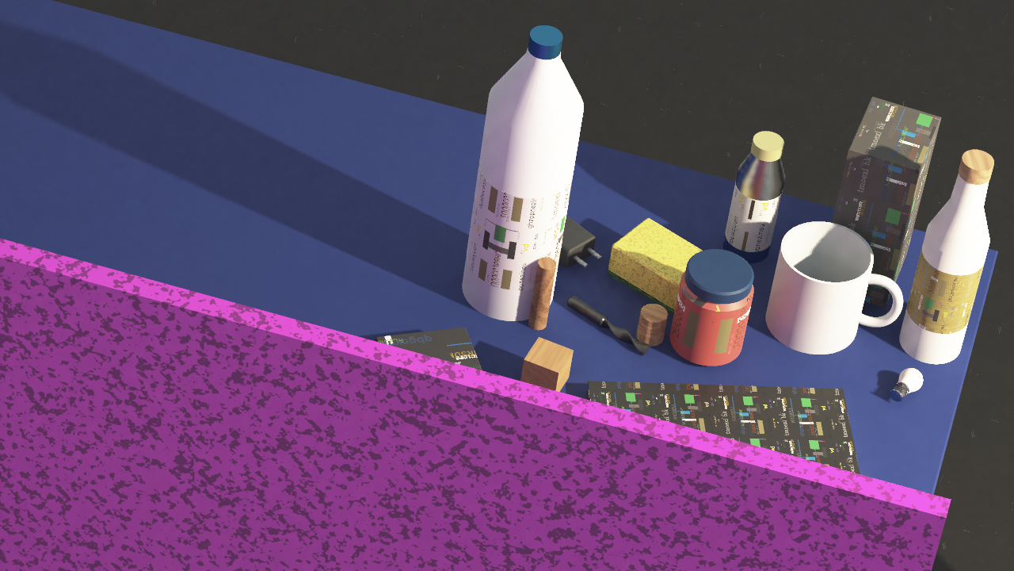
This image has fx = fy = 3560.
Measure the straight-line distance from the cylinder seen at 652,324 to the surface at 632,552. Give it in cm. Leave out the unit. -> 68
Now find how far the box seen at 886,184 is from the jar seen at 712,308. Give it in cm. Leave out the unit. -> 21
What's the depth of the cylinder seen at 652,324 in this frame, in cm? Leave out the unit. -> 336
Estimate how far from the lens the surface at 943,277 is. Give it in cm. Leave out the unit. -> 333
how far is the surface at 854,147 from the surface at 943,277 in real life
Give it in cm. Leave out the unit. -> 15
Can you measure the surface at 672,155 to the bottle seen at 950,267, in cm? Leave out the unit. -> 137
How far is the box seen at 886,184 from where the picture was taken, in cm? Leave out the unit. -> 336
